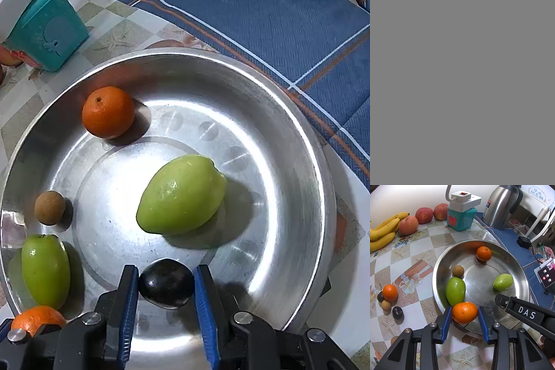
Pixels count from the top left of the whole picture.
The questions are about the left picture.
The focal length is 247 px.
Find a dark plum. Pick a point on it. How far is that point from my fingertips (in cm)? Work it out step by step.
Where the fingertips would meet: pixel (164, 277), depth ≈ 12.9 cm
Dark plum: pixel (166, 283), depth ≈ 11.3 cm
Ahead = object depth - fingertip depth = 11.3 - 12.9 = -1.6 cm
Right of the fingertips ≈ 0.1 cm
Down from the fingertips ≈ -0.1 cm
Total distance = √(ahead² + right² + down²) = √((-1.6)² + 0.1² + (-0.1)²) = 1.6 cm
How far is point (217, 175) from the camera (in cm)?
12.6
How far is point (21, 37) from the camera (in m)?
0.169
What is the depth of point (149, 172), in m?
0.172
